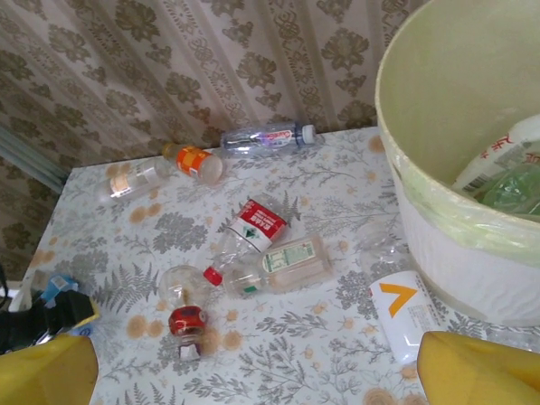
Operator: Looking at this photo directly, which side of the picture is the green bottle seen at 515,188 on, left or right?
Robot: Right
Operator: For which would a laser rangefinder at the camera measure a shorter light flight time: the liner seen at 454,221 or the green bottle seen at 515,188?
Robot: The liner
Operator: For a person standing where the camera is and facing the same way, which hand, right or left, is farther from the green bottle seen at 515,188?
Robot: Left
